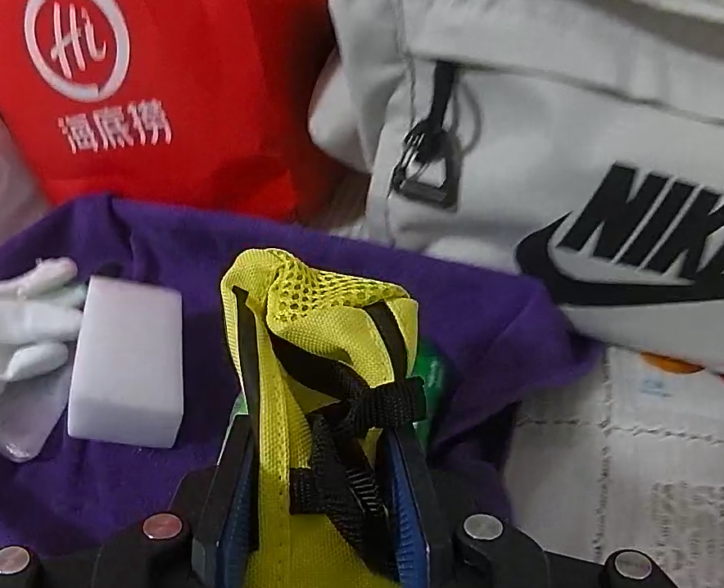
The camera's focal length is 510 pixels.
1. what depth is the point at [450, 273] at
23.2 cm
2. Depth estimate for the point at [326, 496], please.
9.4 cm
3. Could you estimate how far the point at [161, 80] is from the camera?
24.6 cm
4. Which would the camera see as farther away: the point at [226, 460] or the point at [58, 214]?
the point at [58, 214]
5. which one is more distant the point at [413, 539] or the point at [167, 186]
the point at [167, 186]
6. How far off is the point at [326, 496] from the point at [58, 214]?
32.5 cm
